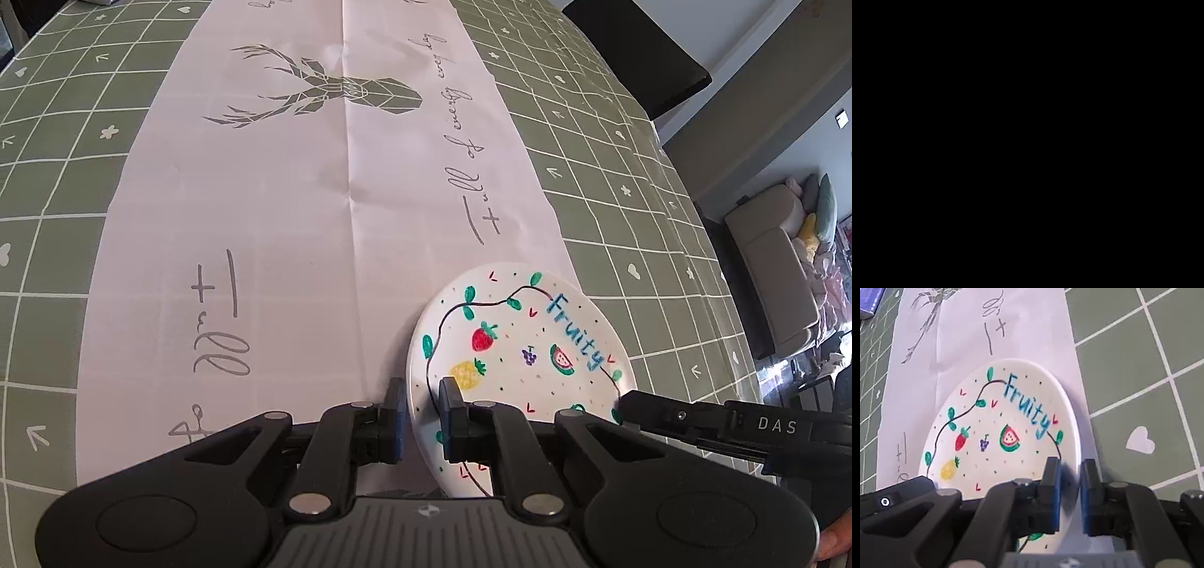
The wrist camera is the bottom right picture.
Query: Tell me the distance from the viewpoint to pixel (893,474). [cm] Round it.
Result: about 35 cm
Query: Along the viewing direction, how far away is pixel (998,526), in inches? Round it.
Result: about 3 in
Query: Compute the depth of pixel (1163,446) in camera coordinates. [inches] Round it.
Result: about 6 in
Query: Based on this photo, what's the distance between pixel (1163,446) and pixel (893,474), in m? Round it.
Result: about 0.29 m
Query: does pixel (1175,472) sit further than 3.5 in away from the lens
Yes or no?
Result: yes
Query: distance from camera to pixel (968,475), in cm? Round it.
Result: about 21 cm
